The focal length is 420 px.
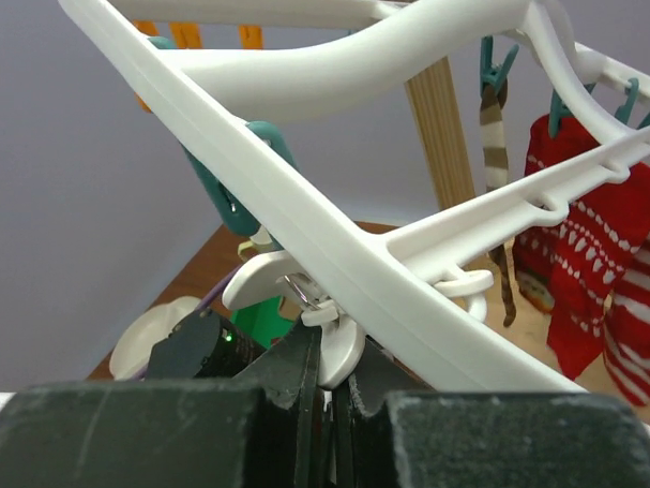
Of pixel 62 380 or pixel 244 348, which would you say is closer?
pixel 244 348

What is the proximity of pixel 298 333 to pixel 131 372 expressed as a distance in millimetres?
766

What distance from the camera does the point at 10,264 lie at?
2.384 ft

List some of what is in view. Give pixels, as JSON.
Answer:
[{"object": "hanger clip", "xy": [291, 284]}]

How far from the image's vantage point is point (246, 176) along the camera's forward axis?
0.114 m

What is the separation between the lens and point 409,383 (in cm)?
7.3

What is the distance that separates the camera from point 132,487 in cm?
2.9

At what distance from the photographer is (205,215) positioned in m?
1.063

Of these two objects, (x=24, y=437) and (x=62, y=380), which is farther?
(x=62, y=380)

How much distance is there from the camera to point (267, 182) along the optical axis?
11.1 cm

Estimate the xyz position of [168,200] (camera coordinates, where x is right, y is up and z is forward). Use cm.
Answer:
(-35.9, 10.1, 97.1)

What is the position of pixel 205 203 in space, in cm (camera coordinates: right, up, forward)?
(-30.0, 10.1, 105.9)

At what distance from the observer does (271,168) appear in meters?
0.111

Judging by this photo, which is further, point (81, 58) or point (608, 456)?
point (81, 58)

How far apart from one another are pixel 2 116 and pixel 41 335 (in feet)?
1.276

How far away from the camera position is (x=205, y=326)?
0.855ft

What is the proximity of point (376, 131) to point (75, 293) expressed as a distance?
658 mm

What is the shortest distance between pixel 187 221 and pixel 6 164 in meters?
0.385
